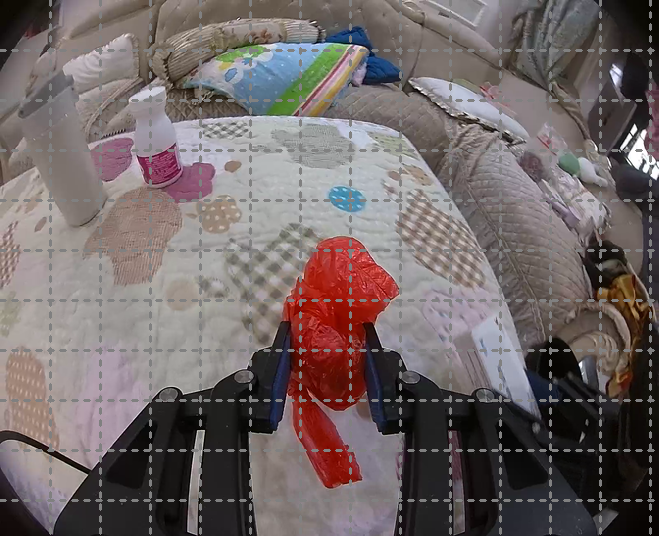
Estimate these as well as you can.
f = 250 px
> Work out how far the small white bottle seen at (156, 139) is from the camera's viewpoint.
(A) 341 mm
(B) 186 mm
B
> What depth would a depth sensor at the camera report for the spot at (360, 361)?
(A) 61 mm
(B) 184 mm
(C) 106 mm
C
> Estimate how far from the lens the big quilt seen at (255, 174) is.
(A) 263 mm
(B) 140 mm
A
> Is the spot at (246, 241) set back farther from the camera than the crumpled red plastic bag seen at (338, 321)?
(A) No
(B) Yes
B
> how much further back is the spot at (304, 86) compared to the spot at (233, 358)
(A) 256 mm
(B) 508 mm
B
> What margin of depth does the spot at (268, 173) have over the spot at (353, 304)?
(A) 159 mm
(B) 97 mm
A
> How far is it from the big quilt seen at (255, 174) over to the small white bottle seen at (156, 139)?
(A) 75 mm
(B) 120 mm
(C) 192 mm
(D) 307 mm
B
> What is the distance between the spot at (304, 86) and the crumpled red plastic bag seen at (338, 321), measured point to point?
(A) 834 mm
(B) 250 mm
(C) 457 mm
A
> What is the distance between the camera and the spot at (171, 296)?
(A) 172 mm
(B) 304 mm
A
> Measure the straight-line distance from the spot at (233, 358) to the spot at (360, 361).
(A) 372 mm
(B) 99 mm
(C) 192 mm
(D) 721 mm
B
